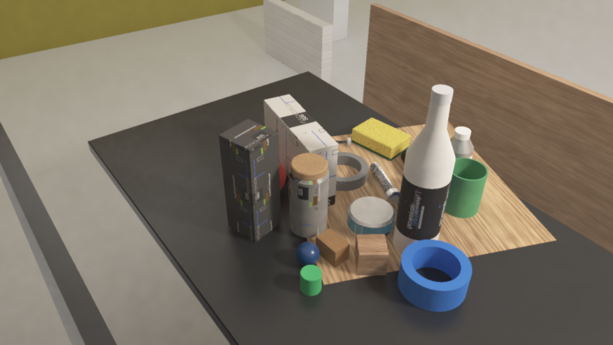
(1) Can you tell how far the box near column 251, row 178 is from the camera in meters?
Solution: 0.837m
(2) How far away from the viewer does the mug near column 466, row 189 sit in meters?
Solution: 0.939m
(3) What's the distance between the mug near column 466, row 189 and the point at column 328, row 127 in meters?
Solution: 0.403m
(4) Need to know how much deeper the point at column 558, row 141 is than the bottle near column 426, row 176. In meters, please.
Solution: 0.385m
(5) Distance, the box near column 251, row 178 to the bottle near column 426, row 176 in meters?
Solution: 0.274m
